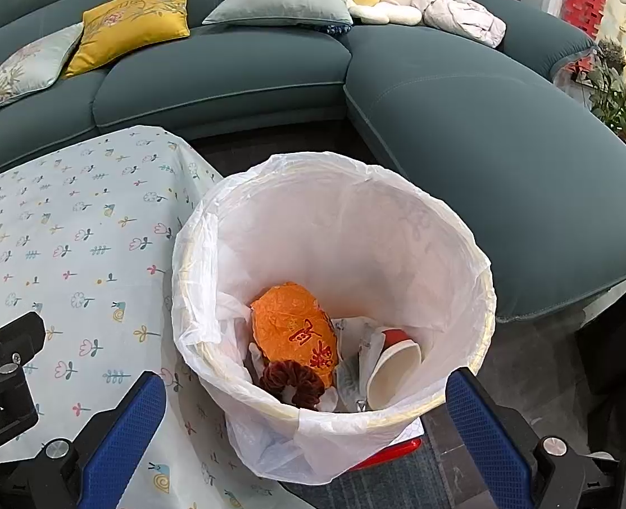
[request] camera to the point at (x=566, y=182) distance pls
Give it in m.
[reply] I'd estimate 0.461 m.
[request] Estimate the camera's range to the point at (x=106, y=344). Give it in m.
[reply] Looks like 0.228 m.
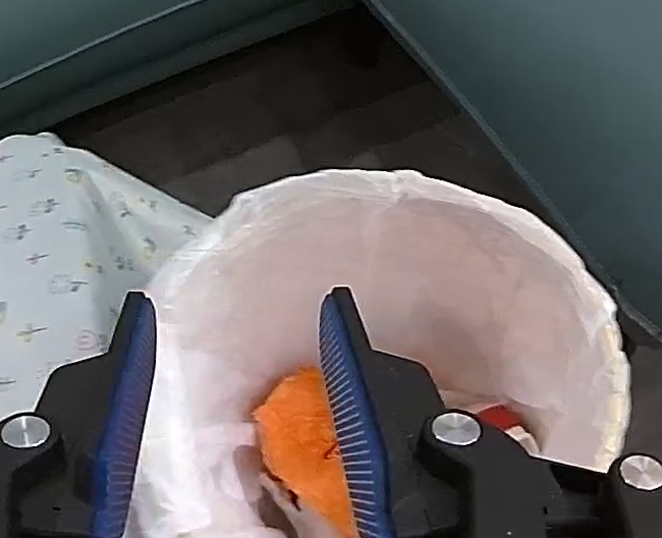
[request] camera to the point at (x=604, y=533) distance pls
Give it in m.
[reply] I'd estimate 0.077 m.
[request] Estimate the camera's range to the point at (x=178, y=513). Give it in m.
[reply] Looks like 0.266 m.
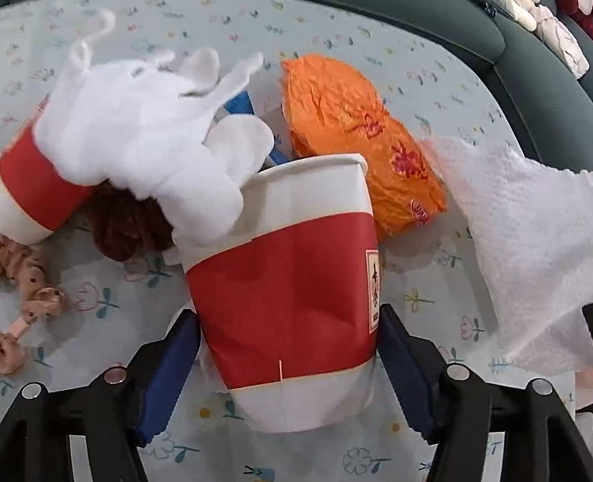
[request] camera to the point at (x=233, y=223) distance pls
Give it in m.
[reply] I'd estimate 0.093 m.
[request] Estimate the camera's range to the point at (x=299, y=191). Give it in m.
[reply] Looks like 0.098 m.
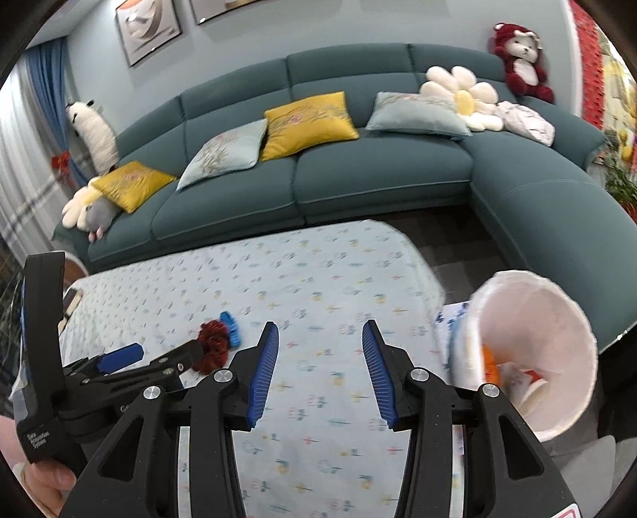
[request] camera to the point at (x=274, y=58) distance pls
Give it in m.
[reply] I'd estimate 1.049 m.
[request] Estimate the camera's range to the point at (x=356, y=128). Give it in m.
[reply] Looks like 1.009 m.
